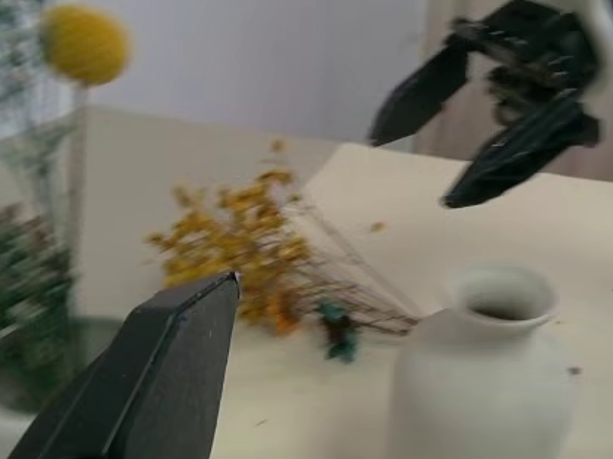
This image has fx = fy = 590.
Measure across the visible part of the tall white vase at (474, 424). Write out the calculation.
Physical span ~ 7.3 cm
Edge pixels: (390, 414), (566, 435)
Span in the image = sqrt((566 - 390)**2 + (435 - 414)**2) = 177 px
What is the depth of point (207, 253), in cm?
39.3
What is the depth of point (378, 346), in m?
0.408
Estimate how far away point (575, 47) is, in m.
0.266
